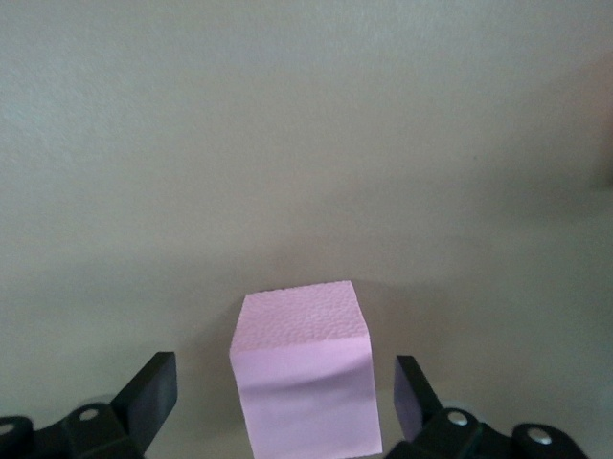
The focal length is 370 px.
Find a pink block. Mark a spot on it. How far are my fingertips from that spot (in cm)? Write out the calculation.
Where the fingertips would meet: pixel (286, 373), depth ≈ 16.4 cm
Pink block: pixel (301, 354), depth ≈ 15.4 cm
Forward = object depth - fingertip depth = 15.4 - 16.4 = -1.0 cm
Right of the fingertips ≈ 0.7 cm
Down from the fingertips ≈ -1.2 cm
Straight-line distance = sqrt(forward^2 + right^2 + down^2) = sqrt((-1.0)^2 + 0.7^2 + (-1.2)^2) = 1.7 cm
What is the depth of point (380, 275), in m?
0.22
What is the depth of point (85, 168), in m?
0.20
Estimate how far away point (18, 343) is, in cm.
21.9
